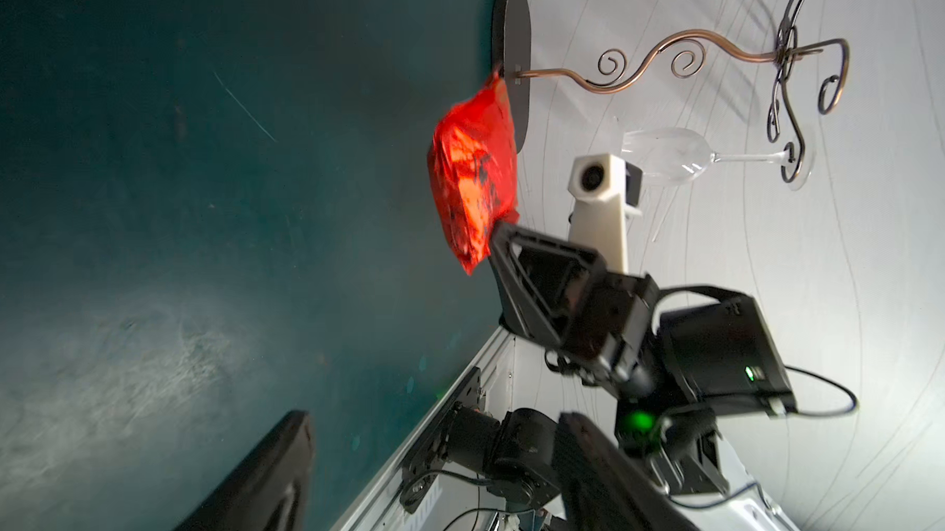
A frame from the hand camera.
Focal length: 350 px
<question>Give me the side offset to the red tea bag at pixel 471,155, measured from the fingertips.</question>
<answer>18 millimeters to the right.</answer>
<question>How far away along the pointing direction is the red tea bag at pixel 471,155 from the gripper fingertips?
A: 118 millimeters
B: 393 millimeters
C: 215 millimeters</question>
<answer>A</answer>
<question>Which vertical adjustment, up or down in the camera picture, aims the jaws straight at the red tea bag at pixel 471,155?
A: down
B: up</question>
<answer>B</answer>
